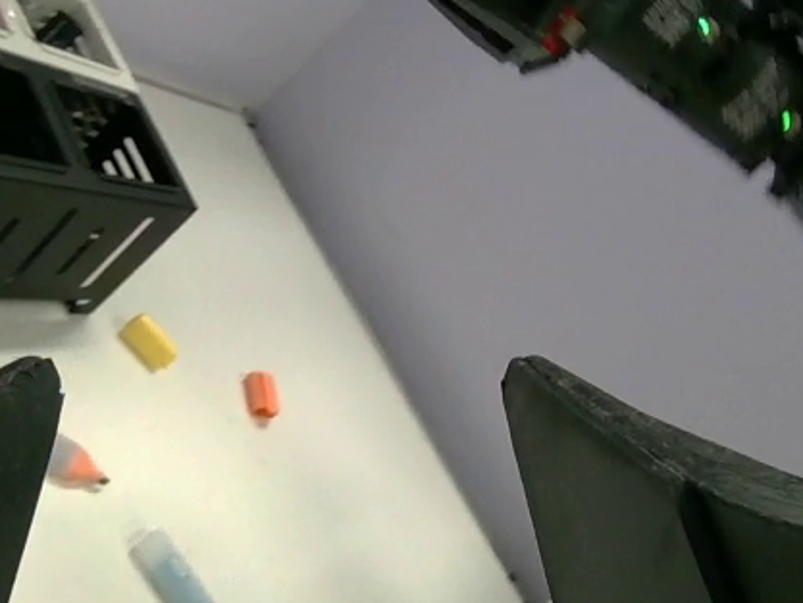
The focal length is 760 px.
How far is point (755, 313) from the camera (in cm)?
72.5
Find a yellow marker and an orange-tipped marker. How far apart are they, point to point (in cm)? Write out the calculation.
Yellow marker: at (143, 334), depth: about 57.2 cm
Orange-tipped marker: at (70, 469), depth: about 45.5 cm
Difference in the image plane: about 7.7 cm
Depth difference = 57.2 - 45.5 = 11.7 cm
Distance = sqrt(difference in the image plane^2 + depth difference^2) = sqrt(7.7^2 + 11.7^2) = 14.0 cm
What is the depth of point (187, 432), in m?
0.57
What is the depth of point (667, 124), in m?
0.77
